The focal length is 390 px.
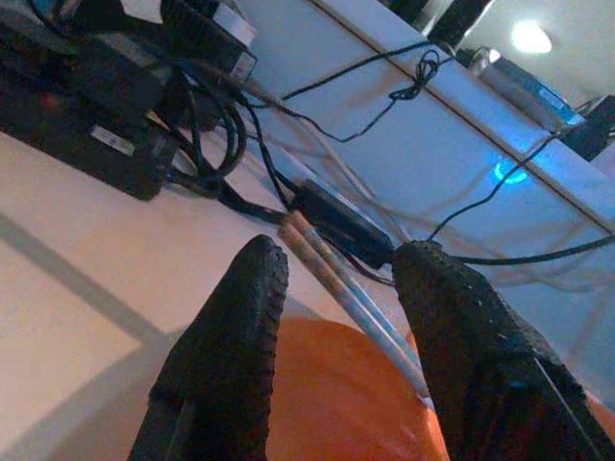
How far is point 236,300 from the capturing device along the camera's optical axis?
0.243 feet

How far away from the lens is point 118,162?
238 mm

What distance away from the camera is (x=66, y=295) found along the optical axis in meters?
0.16

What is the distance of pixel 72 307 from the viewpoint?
0.15m

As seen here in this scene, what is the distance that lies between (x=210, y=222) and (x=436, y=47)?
0.32 metres

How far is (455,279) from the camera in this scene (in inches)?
3.04

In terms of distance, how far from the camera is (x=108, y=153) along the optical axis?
236 mm

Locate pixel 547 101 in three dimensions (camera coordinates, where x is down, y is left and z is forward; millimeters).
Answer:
(-134, -237, 380)

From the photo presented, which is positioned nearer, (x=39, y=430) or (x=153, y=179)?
(x=39, y=430)

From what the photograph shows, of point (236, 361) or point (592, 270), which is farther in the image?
point (592, 270)

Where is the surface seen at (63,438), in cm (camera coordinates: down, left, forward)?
(6.2, 7.4, 11.8)

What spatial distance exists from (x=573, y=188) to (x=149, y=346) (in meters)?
0.46

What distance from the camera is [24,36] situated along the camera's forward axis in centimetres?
22.5

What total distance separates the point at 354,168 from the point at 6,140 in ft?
1.17

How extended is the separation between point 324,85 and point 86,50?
11.62 inches

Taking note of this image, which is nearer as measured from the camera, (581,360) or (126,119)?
(126,119)

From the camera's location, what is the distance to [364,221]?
478mm
